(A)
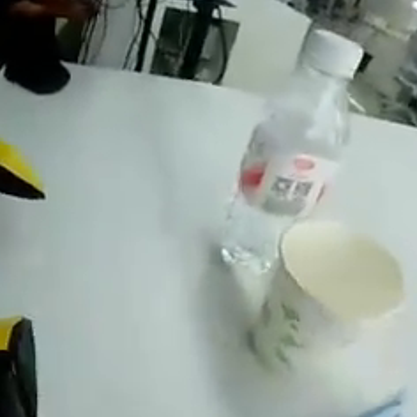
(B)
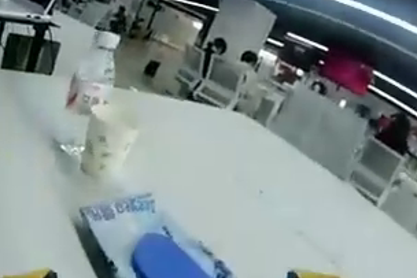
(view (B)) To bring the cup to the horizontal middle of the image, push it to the right.
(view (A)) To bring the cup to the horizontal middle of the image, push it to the left.
